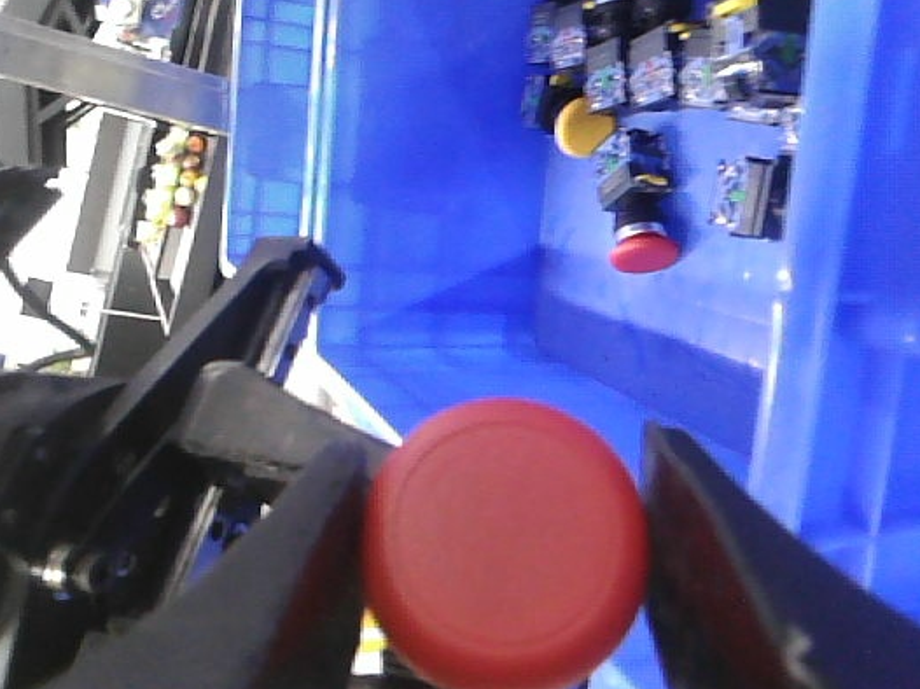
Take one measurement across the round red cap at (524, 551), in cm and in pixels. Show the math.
True span ≈ 3.4 cm
Edges: (361, 551), (648, 551)
Span in the image = 648 − 361 = 287 px
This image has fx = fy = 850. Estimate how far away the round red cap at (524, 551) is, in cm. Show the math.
Distance from the camera = focal length × true span ÷ span in the image = 850 × 3.4 ÷ 287 = 10.1 cm
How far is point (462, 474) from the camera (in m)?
0.102
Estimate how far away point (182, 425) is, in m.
0.180
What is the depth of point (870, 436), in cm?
18.0
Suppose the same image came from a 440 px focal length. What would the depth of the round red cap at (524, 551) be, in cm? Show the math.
Distance from the camera = focal length × true span ÷ span in the image = 440 × 3.4 ÷ 287 = 5.2 cm
